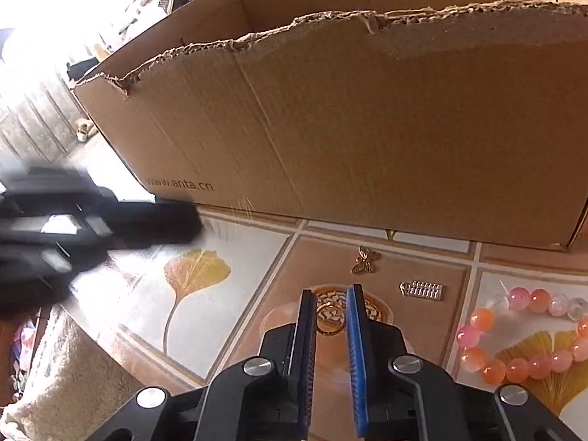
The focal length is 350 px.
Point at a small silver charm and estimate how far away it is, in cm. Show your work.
Pixel: (421, 290)
Edge pixels: (399, 286), (444, 293)
Size in pixels = √((444 - 399)² + (293 - 286)²) = 46 px
Real size ≈ 2.1 cm
Depth = focal length × real size / size in pixels = 350 × 2.1 / 46 = 16.0 cm
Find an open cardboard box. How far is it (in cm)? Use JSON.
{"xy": [372, 124], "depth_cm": 12.7}
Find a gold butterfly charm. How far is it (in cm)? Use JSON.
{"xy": [365, 260], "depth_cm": 17.1}
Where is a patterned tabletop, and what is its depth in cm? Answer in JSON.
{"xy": [531, 260], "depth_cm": 14.2}
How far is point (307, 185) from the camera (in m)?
0.173
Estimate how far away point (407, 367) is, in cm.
7.7
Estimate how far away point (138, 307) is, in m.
0.189
